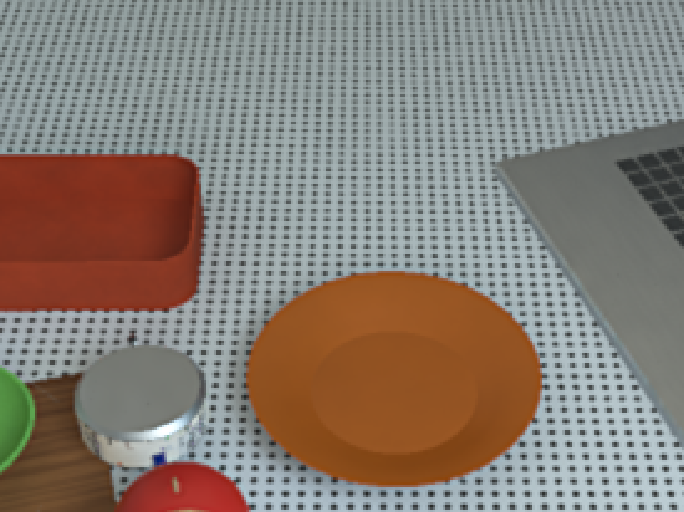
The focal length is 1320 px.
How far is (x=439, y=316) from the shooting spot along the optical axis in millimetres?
942

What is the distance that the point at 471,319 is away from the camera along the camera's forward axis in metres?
0.93

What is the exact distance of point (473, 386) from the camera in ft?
2.95

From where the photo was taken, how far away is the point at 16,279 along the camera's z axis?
943mm

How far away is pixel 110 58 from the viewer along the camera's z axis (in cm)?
120.2
